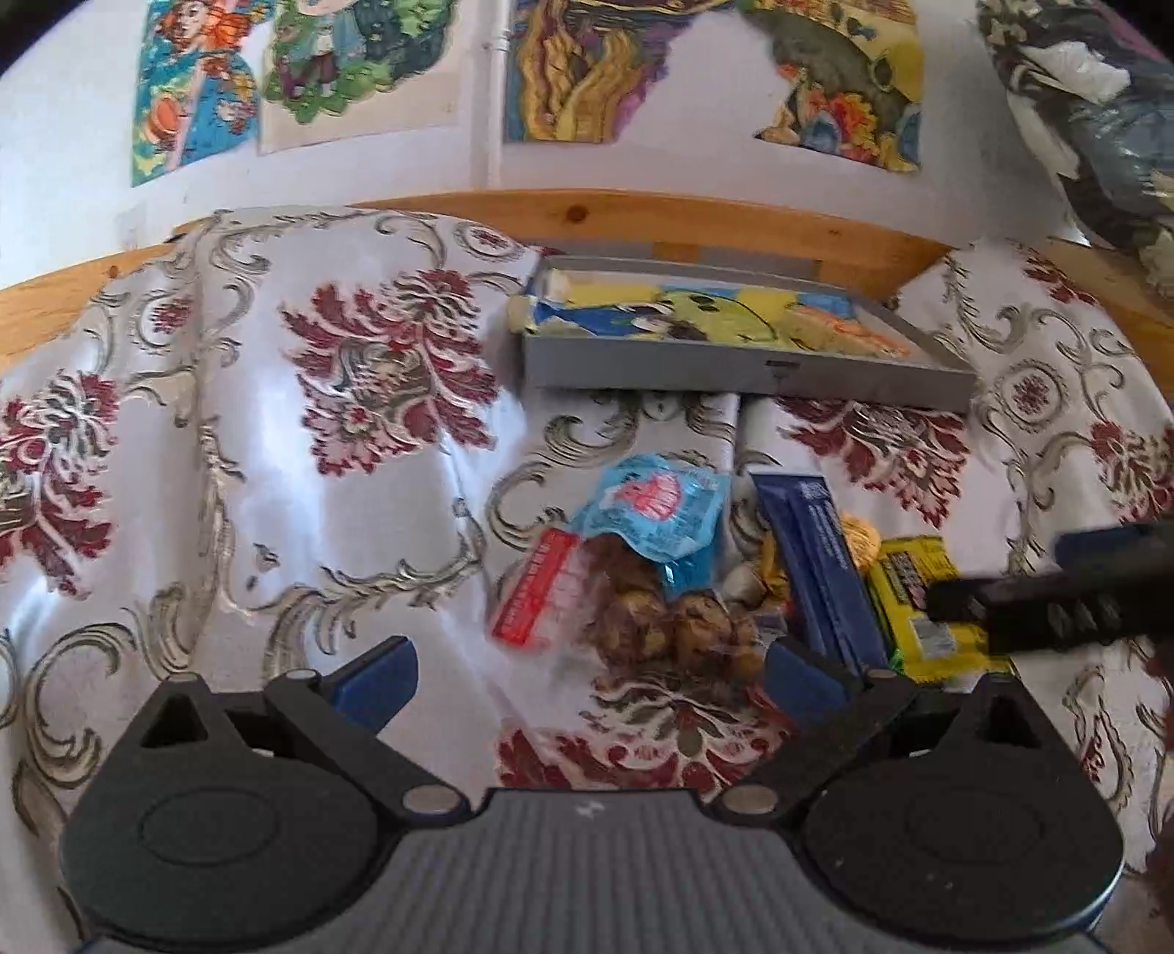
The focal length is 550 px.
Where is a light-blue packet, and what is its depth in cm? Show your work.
Pixel: (666, 505)
Edges: (585, 505), (716, 541)
Apparent size = sqrt((716 - 585)^2 + (541 - 505)^2) = 136 px
Real size: about 6.5 cm
Distance = focal length * real size / apparent size = 550 * 6.5 / 136 = 26.3 cm
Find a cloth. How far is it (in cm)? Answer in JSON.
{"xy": [283, 452], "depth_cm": 23.5}
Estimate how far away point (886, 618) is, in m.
0.216
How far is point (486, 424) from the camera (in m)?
0.325
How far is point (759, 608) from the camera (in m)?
0.241
